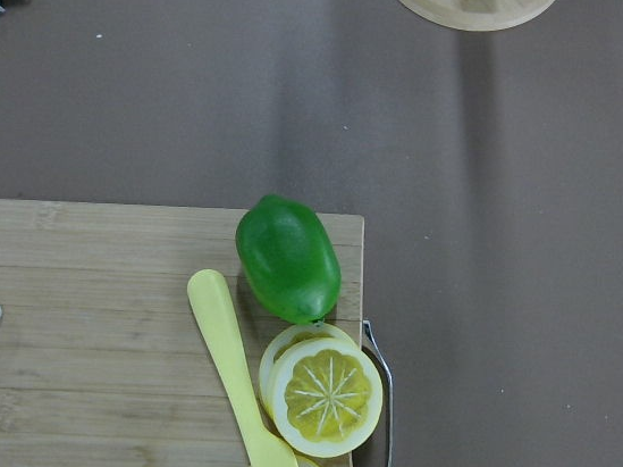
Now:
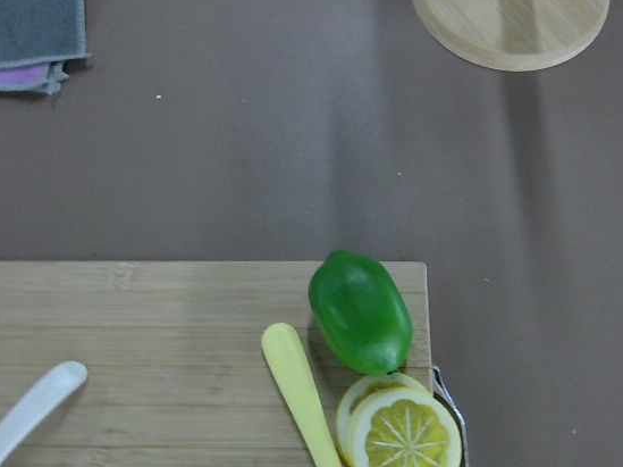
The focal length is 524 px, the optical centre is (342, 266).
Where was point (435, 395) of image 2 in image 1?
[363, 348]
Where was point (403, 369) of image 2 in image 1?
[333, 321]
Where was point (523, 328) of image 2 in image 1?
[459, 288]
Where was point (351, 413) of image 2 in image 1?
[274, 361]
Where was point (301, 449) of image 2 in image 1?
[221, 397]
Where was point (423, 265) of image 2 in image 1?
[362, 218]
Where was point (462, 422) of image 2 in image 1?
[389, 375]
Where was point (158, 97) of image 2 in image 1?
[99, 36]
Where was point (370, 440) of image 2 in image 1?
[291, 389]
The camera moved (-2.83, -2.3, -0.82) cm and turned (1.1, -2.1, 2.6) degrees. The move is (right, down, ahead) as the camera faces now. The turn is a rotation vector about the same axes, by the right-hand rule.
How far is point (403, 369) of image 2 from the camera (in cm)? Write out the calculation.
In image 1: (333, 321)
Lens distortion: small
With the camera's turn undone = (333, 321) rotated by (-1.1, 2.1, -2.6) degrees = (355, 331)
Shift in x = 355 - 403 = -48 px
Pixels from centre = 355 - 342 = 13 px
Depth = (focal length · move right - pixels from centre · move ahead) / shift = (524 · (-2.83) - 13 · (-0.82)) / (-48) = (-1482.92 - (-10.66)) / (-48) = -1472.26 / (-48) = 30.7 cm
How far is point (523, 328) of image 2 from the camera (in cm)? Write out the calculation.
In image 1: (459, 288)
Lens distortion: small
With the camera's turn undone = (459, 288) rotated by (-1.1, 2.1, -2.6) degrees = (481, 293)
Shift in x = 481 - 523 = -42 px
Pixels from centre = 481 - 342 = 139 px
Depth = (focal length · move right - pixels from centre · move ahead) / shift = (524 · (-2.83) - 139 · (-0.82)) / (-42) = (-1482.92 - (-113.98)) / (-42) = -1368.94 / (-42) = 32.6 cm
